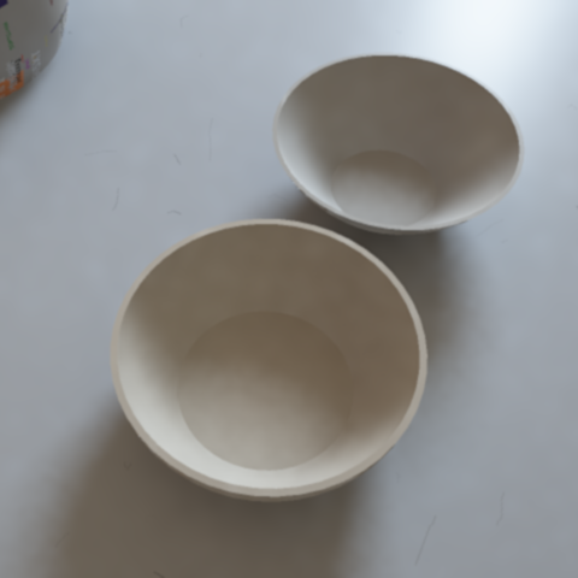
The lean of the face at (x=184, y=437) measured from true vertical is 42°.
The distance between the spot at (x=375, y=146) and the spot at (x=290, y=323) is 4 in.
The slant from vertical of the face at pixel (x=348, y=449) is 38°.
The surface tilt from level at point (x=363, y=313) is 57°.
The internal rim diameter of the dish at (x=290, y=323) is 4 in.
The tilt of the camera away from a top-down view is 34°.
